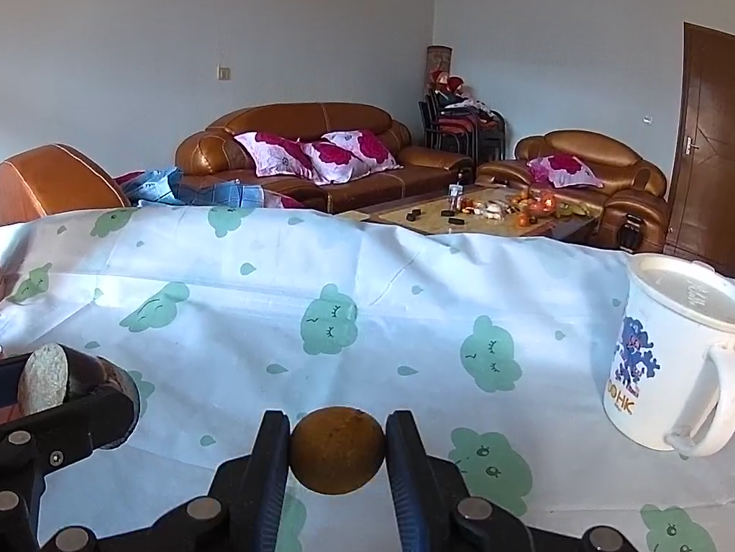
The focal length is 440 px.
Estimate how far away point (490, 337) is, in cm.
30.9
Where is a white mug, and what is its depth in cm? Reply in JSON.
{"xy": [690, 325], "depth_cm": 17.0}
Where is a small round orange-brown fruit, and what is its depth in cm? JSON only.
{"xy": [338, 442], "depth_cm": 11.2}
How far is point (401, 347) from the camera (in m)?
0.310
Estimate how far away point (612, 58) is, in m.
2.840
